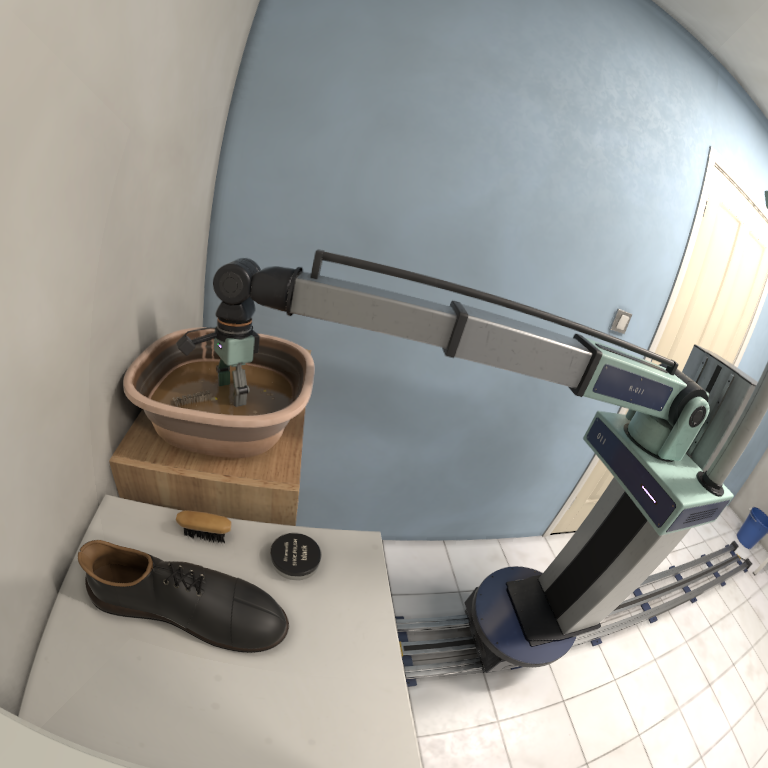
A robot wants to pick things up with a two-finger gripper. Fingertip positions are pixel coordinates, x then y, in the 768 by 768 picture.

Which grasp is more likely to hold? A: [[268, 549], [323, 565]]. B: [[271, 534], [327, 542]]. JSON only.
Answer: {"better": "A", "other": "slips"}

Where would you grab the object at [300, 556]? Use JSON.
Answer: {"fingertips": [[265, 555], [325, 562]]}

